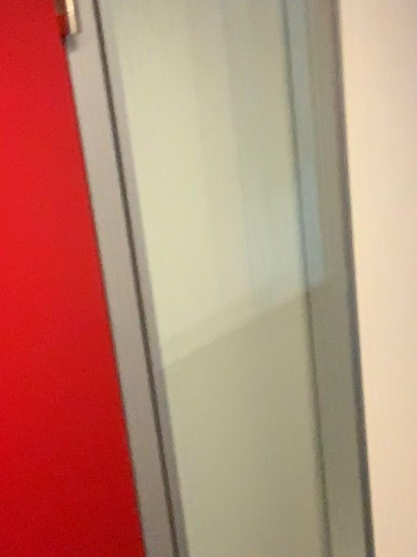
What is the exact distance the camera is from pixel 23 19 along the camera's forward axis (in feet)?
3.51

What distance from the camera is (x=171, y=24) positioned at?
1361 millimetres

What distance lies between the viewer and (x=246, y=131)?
152 cm

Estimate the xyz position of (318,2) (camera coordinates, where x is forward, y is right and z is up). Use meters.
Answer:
(1.48, 0.17, 0.44)

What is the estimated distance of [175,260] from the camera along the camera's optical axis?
1445 millimetres

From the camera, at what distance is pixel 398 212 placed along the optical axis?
5.54 ft

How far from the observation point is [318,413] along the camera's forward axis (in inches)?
68.7

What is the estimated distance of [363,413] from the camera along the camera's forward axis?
1733 millimetres

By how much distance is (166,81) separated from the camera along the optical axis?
4.52ft

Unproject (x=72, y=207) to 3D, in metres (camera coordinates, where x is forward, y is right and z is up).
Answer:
(1.19, -0.17, 0.09)

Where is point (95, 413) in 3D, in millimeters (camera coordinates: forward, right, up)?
(1269, -151, -179)

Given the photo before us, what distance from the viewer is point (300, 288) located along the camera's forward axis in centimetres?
168

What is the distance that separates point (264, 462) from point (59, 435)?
591 millimetres
